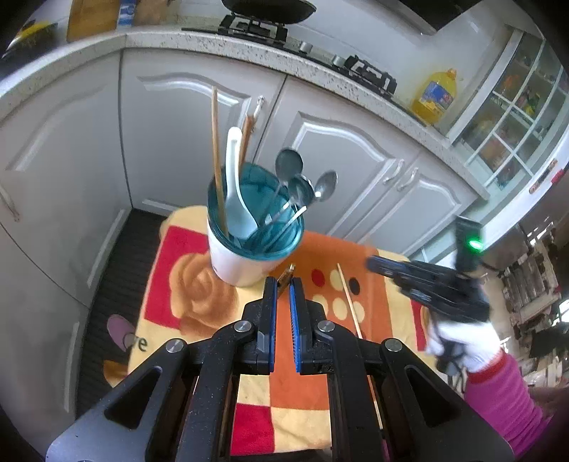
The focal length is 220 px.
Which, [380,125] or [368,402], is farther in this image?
[380,125]

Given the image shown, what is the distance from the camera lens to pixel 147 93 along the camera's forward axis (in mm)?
417

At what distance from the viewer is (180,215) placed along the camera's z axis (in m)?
0.353

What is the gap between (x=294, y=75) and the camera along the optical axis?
1.292 ft

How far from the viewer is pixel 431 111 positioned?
75.9 centimetres

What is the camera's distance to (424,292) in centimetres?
18.9

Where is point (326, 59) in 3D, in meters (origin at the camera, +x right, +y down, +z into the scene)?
(0.130, -0.502, 0.482)

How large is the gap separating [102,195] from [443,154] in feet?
3.545

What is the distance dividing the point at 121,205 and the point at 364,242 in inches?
40.79

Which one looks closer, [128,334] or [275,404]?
[275,404]

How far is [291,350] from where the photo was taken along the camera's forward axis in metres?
0.289

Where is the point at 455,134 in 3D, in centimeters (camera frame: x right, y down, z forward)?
(94.0, -53.1, 82.0)

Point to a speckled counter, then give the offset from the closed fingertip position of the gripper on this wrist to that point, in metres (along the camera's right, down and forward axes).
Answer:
(248,46), offset (-0.069, -0.429, 0.206)

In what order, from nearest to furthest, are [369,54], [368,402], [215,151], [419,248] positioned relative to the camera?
[368,402] → [215,151] → [369,54] → [419,248]

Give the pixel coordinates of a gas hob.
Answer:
(252,26)

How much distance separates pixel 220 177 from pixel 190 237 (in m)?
0.151

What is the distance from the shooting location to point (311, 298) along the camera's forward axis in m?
0.353

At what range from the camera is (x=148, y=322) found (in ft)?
0.783

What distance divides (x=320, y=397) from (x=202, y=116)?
659mm
